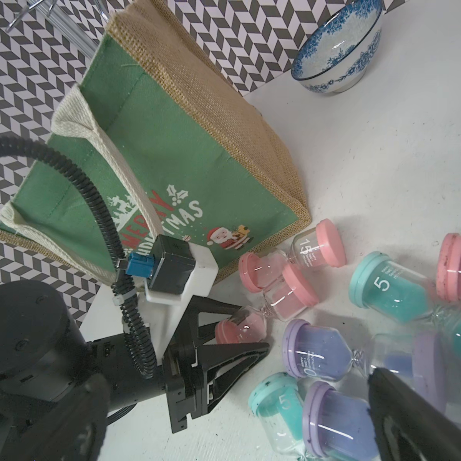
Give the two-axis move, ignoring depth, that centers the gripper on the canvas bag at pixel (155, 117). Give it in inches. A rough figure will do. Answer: left 2 inches; up 3 inches
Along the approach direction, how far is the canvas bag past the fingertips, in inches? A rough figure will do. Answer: roughly 6 inches
